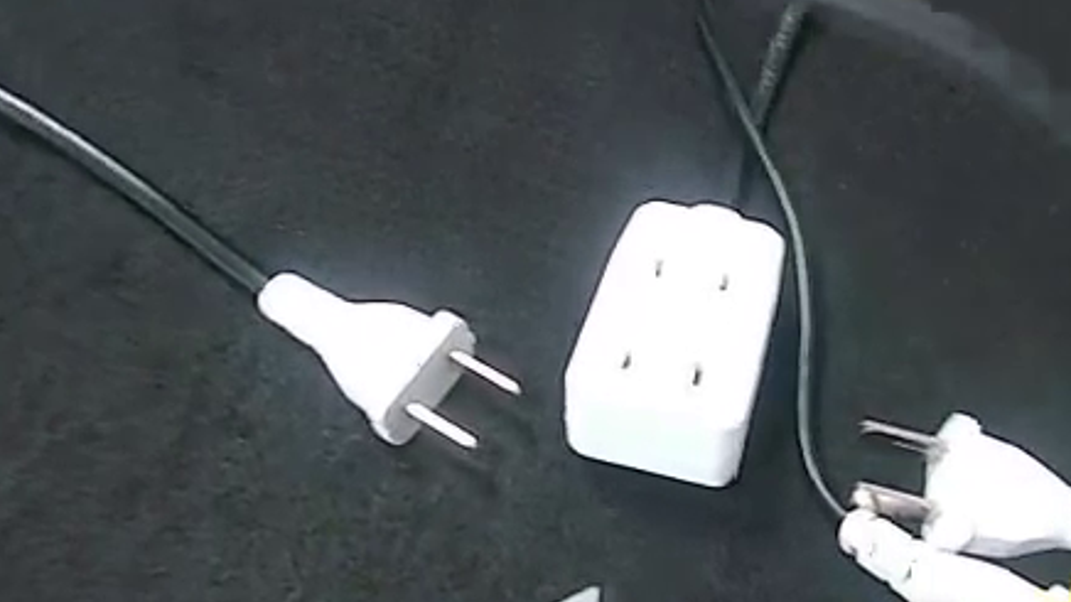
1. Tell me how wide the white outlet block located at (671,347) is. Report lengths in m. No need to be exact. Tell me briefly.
Maybe 0.03 m.
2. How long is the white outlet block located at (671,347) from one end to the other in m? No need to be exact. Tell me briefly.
It comes to about 0.05 m.
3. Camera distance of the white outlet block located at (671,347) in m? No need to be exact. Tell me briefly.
Estimated at 0.19 m.
